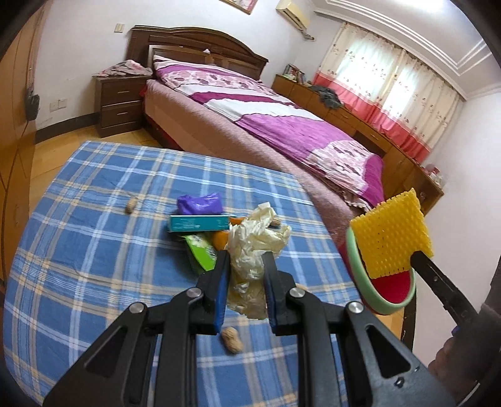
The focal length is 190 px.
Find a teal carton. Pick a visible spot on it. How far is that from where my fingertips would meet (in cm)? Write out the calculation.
Where the fingertips would meet: pixel (248, 256), depth ≈ 13.1 cm
Teal carton: pixel (178, 222), depth ≈ 22.0 cm
Forward = object depth - fingertip depth = 22.0 - 13.1 = 8.9 cm
Right of the fingertips ≈ -8.4 cm
Down from the fingertips ≈ -1.6 cm
Total distance = √(forward² + right² + down²) = √(8.9² + (-8.4)² + (-1.6)²) = 12.3 cm
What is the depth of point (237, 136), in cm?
89.9
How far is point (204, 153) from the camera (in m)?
1.056
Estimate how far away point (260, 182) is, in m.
0.433
